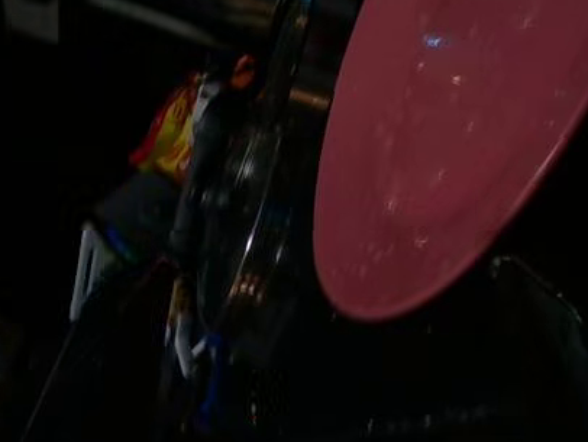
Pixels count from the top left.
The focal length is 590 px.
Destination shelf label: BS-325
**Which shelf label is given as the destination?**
BS-325

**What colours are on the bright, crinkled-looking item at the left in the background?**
Red and yellow

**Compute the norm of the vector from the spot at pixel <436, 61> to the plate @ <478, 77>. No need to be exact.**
It's about 4 cm.

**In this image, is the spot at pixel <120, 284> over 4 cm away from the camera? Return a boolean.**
True

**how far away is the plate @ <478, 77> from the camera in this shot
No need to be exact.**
Approximately 21 cm.

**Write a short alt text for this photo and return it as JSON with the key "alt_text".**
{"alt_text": "A pink plate-like object tilted on edge in a dark, cluttered scene"}

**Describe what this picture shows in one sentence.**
A dark, dimly lit scene with a shiny pink plate-like object tilted on edge, a clear glossy object beside it, and a red and yellow item in the background.

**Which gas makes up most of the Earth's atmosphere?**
Nitrogen

